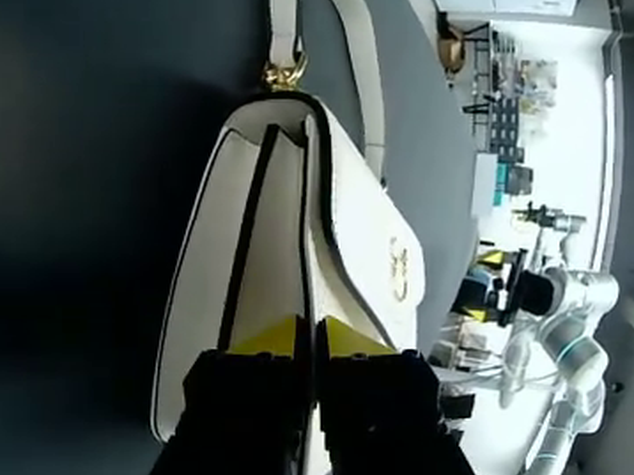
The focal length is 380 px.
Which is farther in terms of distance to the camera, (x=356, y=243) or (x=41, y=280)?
(x=356, y=243)

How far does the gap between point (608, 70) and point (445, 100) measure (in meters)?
5.444

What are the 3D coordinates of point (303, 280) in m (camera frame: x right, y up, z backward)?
(-0.004, -0.014, -0.120)

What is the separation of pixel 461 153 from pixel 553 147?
4861 millimetres

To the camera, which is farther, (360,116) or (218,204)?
(360,116)

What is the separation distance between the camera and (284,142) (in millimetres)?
135

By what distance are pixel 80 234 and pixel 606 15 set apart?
230.37 inches

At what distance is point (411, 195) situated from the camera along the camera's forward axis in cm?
48.3

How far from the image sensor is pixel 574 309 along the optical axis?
0.634m

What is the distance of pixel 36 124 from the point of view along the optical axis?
8.1 centimetres

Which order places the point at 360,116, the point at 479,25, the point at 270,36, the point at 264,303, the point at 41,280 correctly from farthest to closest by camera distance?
the point at 479,25
the point at 360,116
the point at 270,36
the point at 264,303
the point at 41,280

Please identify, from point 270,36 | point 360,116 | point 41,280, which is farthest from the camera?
point 360,116

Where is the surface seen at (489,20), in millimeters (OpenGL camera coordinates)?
(2338, 2796, -3985)

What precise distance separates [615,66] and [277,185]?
5864 mm

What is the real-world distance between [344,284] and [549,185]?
18.951ft

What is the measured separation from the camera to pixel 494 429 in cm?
466.4

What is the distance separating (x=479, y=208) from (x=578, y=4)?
14.076 ft

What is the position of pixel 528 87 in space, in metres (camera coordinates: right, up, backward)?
(3.179, 2.116, -4.610)

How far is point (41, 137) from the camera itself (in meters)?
0.084

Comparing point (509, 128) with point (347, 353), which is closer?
point (347, 353)

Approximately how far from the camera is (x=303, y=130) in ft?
0.443

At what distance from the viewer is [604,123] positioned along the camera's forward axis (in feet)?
13.565

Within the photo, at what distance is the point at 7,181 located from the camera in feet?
0.252
